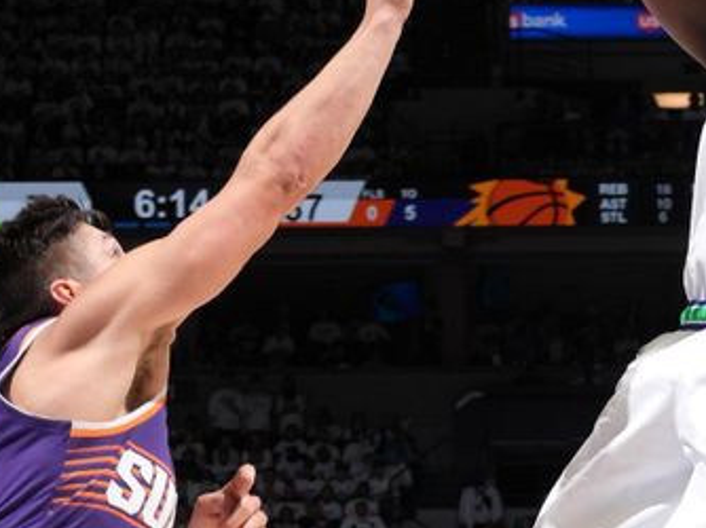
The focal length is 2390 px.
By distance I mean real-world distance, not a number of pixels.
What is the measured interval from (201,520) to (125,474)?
63 cm

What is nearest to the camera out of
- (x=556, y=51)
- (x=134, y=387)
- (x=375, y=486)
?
(x=134, y=387)

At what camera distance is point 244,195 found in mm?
4329

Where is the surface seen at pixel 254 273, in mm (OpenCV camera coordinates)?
(-1248, 121, 30361)

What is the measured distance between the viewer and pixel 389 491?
24.3 meters

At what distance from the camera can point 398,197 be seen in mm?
25510

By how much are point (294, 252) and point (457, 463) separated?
369 cm

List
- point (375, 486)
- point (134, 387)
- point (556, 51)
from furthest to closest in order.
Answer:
1. point (556, 51)
2. point (375, 486)
3. point (134, 387)

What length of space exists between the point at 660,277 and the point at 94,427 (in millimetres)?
26425

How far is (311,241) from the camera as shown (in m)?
29.3

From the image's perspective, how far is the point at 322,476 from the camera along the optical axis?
2428cm

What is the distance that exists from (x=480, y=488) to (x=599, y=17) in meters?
6.78

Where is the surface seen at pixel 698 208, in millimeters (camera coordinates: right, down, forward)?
(744, -121, 5151)

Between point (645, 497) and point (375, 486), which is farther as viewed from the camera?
point (375, 486)

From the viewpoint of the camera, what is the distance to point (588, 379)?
27.7 meters

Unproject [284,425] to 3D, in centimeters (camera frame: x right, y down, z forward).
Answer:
(-75, 176, 2604)

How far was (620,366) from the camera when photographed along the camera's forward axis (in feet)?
92.0

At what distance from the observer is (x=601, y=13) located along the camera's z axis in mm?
29041

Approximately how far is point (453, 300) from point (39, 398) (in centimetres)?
2550

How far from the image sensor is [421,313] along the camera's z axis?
29.9 meters

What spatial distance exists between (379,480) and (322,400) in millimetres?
3493

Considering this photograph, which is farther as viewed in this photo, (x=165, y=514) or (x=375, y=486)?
(x=375, y=486)
